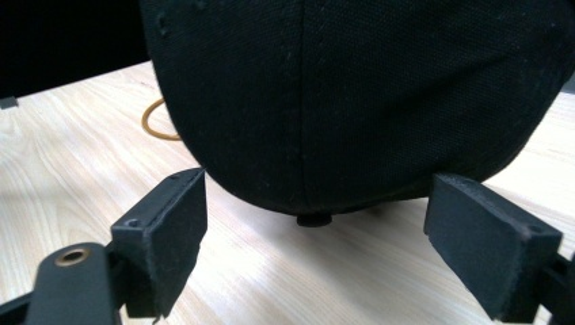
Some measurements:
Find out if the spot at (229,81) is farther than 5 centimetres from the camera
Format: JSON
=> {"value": true}
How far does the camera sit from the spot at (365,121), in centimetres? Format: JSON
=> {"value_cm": 10.3}
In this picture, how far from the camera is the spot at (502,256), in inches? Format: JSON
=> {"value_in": 2.6}
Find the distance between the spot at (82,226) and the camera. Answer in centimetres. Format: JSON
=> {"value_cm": 24.7}
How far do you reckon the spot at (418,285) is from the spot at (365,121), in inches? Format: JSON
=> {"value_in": 5.4}
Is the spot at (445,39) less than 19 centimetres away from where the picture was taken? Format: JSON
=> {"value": true}
